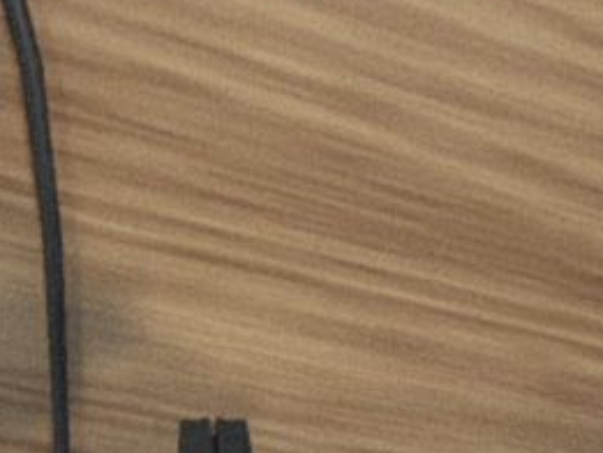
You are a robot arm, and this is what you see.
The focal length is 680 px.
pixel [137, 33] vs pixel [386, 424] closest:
pixel [137, 33]
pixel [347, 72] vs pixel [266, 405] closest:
pixel [347, 72]
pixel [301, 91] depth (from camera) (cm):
13.0
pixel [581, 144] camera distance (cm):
15.1
